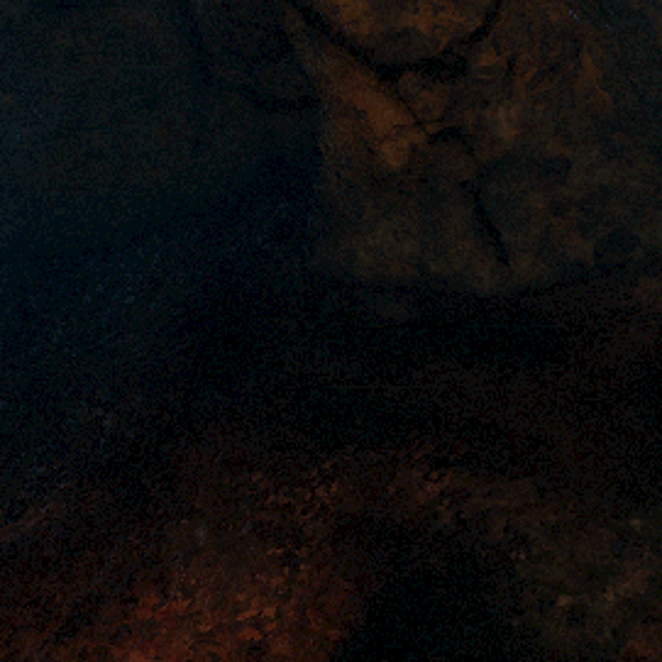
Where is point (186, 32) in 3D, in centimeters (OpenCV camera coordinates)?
(-110, -232, 588)

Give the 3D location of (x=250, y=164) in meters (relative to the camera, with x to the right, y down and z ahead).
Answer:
(-0.63, -1.33, 6.09)

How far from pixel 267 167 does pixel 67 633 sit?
3.81m

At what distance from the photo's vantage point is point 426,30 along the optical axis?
3.55m

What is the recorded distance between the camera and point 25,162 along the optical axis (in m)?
6.42

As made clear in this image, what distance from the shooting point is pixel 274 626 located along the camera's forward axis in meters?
2.96

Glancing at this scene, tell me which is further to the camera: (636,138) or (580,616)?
(636,138)

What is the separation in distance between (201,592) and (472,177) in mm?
2326

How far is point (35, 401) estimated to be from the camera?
479 centimetres

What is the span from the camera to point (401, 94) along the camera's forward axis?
370 cm

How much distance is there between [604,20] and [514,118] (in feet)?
3.39

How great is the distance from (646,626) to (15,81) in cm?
580

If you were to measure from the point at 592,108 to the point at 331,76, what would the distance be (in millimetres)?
1328

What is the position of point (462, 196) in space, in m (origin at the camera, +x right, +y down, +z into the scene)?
(0.70, -0.72, 4.03)

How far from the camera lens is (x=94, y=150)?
6224mm

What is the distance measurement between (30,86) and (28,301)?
1.68 metres

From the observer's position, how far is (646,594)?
8.38 feet

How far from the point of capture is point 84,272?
249 inches

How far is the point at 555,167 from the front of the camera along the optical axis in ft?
12.6
